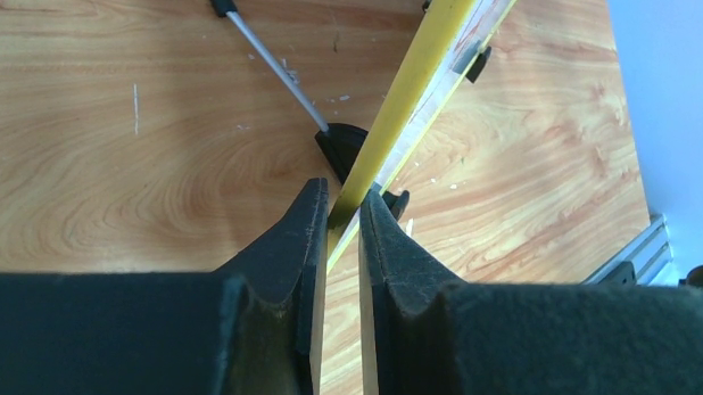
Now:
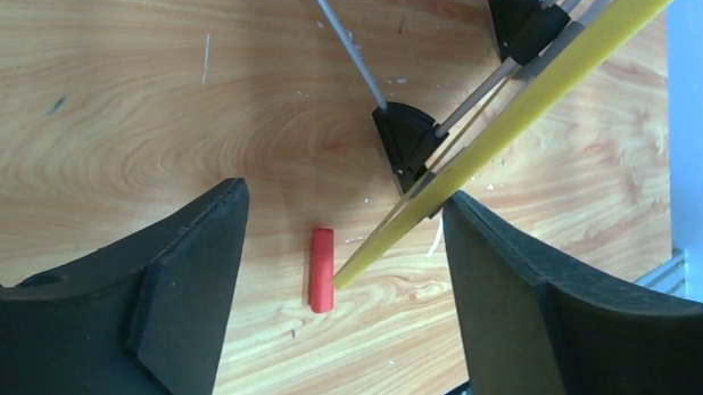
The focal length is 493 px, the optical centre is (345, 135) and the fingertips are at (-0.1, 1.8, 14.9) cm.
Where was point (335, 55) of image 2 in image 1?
[270, 83]
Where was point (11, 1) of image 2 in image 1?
out of view
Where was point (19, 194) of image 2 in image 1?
out of view
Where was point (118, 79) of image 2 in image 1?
[45, 143]
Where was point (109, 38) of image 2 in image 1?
[29, 104]
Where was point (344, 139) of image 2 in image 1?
[292, 164]
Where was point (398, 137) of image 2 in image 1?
[342, 156]
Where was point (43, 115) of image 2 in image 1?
out of view
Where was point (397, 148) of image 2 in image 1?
[344, 167]
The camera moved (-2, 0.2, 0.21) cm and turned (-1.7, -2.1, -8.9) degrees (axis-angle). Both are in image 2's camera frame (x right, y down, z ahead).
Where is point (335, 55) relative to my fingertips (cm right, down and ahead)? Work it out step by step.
Same point in image 1: (270, 83)
Lens distortion: small
Corrected for the turn = (270, 83) rotated by (1.7, 2.1, 8.9) degrees = (298, 59)
Parallax in x = 298 - 335 = -37 px
Pixels from centre = 298 - 345 = -47 px
Depth = (focal length · move right - pixels from centre · move ahead) / parallax = (493 · (-2) - (-47) · 0.21) / (-37) = (-986 - (-9.87)) / (-37) = -976.13 / (-37) = 26.4 cm
Right of the camera = (x - centre x) · depth / focal length = (335 - 345) · 26.4 / 493 = -0.5 cm
Down from the camera = (y - centre y) · depth / focal length = (55 - 135) · 26.4 / 493 = -4.3 cm
Offset = (right, down, depth) - fingertips = (-0.5, -4.3, 26.4) - (-0.1, 1.8, 14.9) = (-0.4, -6.1, 11.5) cm
Between the fingers? no
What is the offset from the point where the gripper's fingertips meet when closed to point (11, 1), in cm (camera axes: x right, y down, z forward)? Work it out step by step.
Same point in image 1: out of view, so can't triangulate
Depth by eye ≈ 17.0 cm
Right of the camera ≈ -11.7 cm
Down from the camera ≈ -4.7 cm
Offset = (right, down, depth) - fingertips = (-11.7, -4.7, 17.0) - (-0.1, 1.8, 14.9) = (-11.6, -6.5, 2.1) cm
Between the fingers? no
